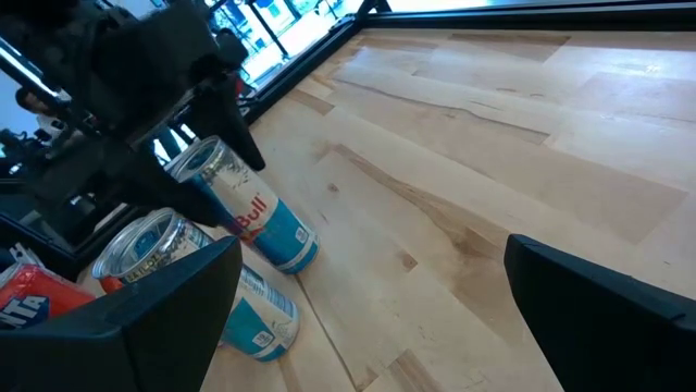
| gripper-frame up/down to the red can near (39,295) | 17.3 centimeters down |
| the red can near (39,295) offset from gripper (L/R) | 33.4 centimeters left |
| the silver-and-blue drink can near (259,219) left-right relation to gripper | left |
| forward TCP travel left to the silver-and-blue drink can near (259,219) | 16.7 centimeters |
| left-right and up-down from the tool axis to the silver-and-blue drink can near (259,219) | 8.0 centimeters left and 6.3 centimeters down |
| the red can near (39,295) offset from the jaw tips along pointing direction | 21.6 centimeters |
